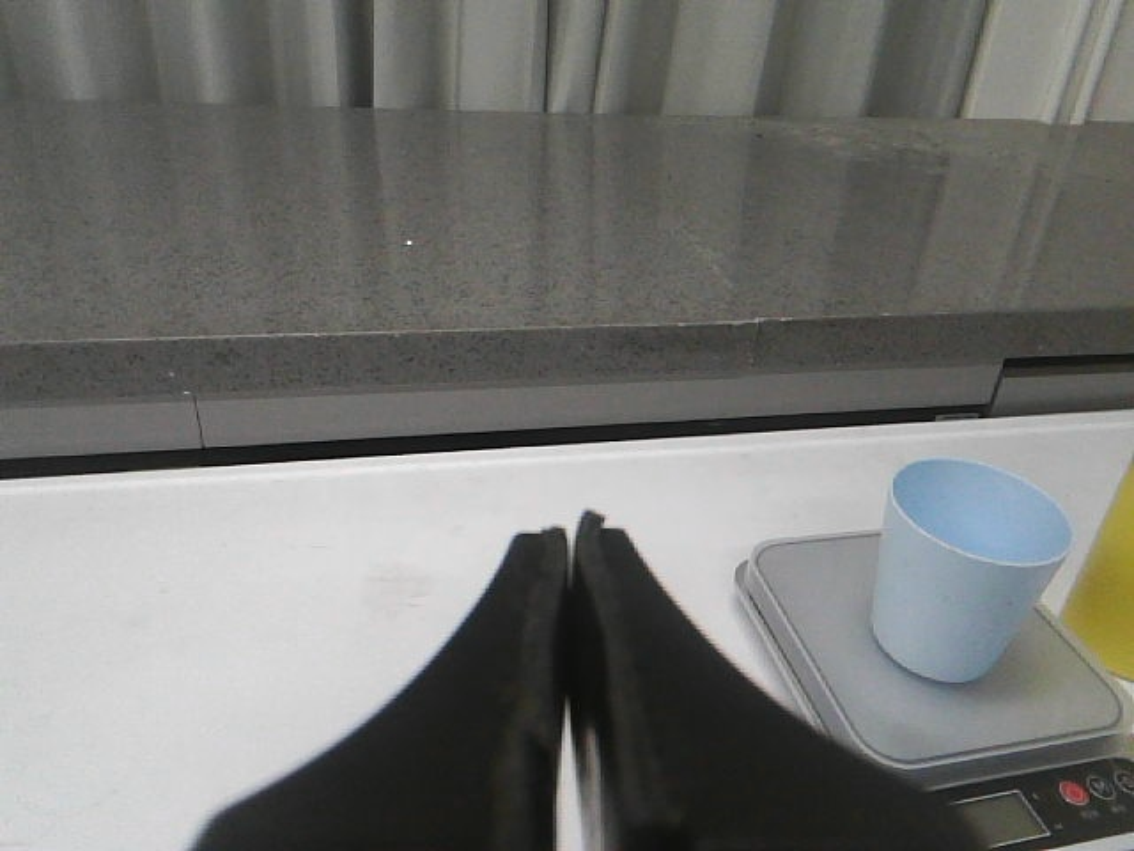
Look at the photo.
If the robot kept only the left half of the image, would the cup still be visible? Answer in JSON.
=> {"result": "no"}
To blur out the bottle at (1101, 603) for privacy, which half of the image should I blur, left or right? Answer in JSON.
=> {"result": "right"}
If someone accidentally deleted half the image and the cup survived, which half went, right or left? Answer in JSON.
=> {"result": "left"}
